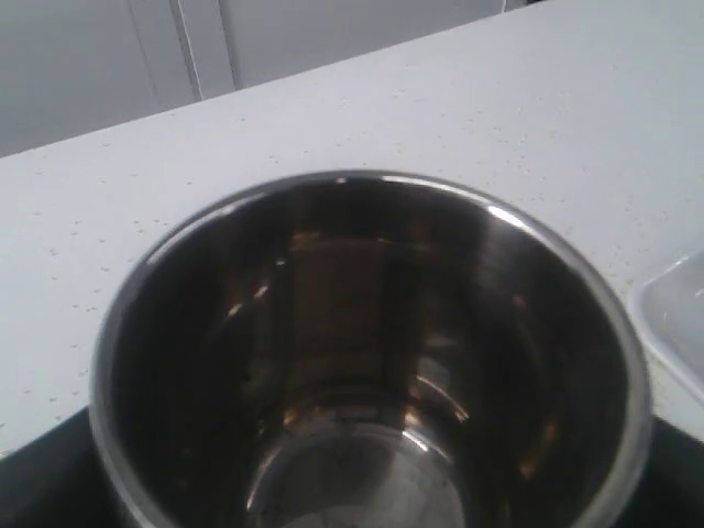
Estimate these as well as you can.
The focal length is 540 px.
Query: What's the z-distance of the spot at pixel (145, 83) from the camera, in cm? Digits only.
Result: 79.7
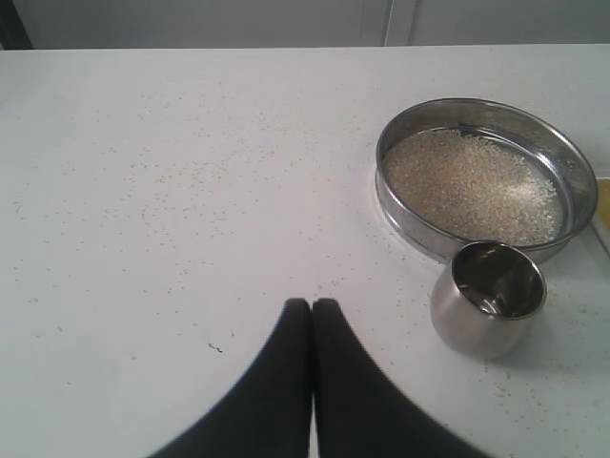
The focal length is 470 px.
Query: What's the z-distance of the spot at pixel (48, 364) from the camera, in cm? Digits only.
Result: 36.3
